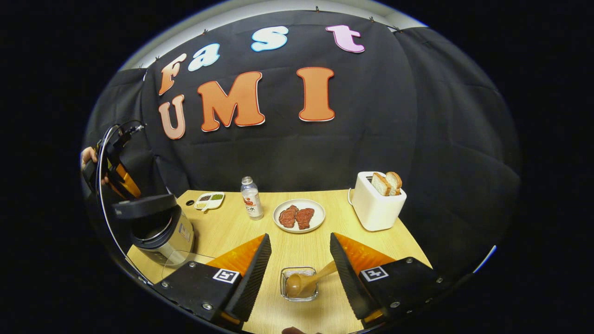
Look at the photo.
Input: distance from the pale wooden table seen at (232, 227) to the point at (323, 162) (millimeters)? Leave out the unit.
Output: 491
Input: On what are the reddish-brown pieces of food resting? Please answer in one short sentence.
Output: The reddish-brown pieces of food are resting on a round white plate.
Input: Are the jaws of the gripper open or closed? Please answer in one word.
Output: Open
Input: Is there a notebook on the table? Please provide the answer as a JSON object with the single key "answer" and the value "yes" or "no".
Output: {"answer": "no"}
